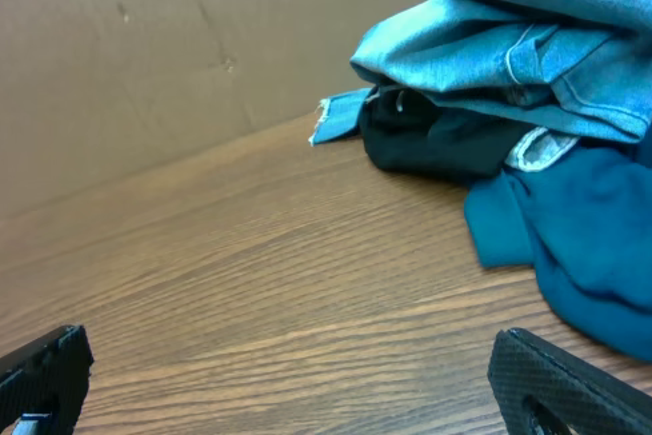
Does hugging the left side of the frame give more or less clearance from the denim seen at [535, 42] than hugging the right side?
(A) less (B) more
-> B
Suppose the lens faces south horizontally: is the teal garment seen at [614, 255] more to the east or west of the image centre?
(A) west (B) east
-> A
